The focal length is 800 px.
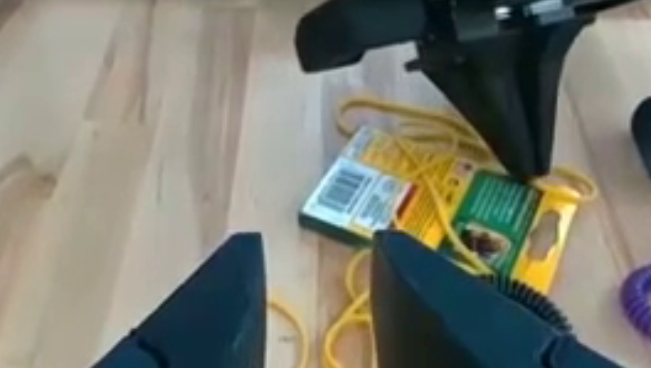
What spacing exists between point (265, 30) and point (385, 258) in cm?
42.3

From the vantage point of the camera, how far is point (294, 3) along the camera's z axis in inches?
20.87

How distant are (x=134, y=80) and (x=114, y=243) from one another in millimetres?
128

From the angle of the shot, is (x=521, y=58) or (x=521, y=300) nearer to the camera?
(x=521, y=300)

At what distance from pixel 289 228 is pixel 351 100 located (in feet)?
0.340

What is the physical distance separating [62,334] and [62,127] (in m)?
0.139

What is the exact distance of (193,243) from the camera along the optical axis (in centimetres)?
37.4

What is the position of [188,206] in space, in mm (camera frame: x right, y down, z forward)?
(-68, 11, 391)

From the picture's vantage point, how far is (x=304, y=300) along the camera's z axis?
355 millimetres

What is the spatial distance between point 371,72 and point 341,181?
10.7 cm

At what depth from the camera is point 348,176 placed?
0.396 metres

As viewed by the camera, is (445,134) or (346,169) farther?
(445,134)

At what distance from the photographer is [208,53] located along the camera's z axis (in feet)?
1.596

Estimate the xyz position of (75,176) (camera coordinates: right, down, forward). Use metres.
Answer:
(-0.129, -0.004, 0.403)

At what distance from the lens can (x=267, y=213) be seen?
1.282ft

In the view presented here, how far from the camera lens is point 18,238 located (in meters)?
0.371

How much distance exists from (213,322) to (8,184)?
1.160 ft

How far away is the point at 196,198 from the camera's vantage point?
0.396 m

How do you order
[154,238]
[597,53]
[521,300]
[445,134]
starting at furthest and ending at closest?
1. [597,53]
2. [445,134]
3. [154,238]
4. [521,300]

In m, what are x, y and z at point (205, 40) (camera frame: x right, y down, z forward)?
(-0.076, -0.090, 0.495)

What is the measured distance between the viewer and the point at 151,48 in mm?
489

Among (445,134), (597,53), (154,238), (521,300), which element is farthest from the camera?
(597,53)
